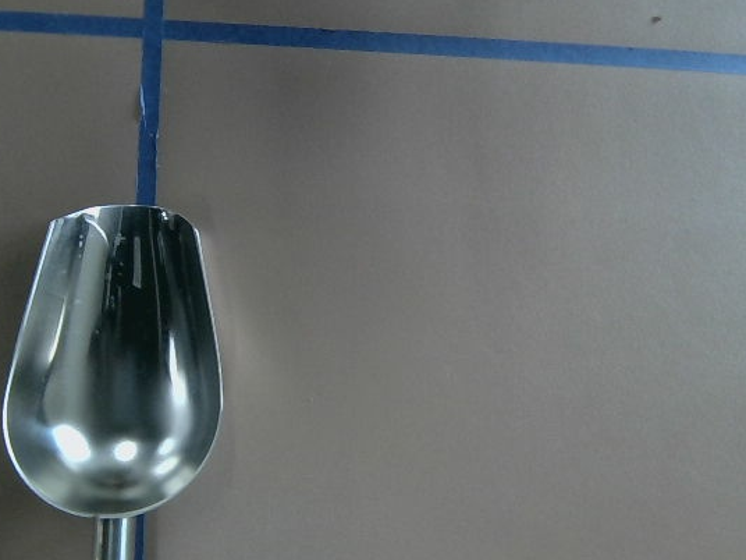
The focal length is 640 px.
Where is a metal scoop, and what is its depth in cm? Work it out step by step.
Pixel: (114, 393)
Opposite edges: (6, 397), (212, 442)
Apparent size = sqrt((212 - 6)**2 + (442 - 397)**2) = 211 px
Actual size ~ 9.7 cm
Distance from the camera = focal length * actual size / apparent size = 640 * 9.7 / 211 = 29.4 cm
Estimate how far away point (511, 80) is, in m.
0.339
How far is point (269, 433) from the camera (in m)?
0.342
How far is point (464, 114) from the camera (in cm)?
33.9
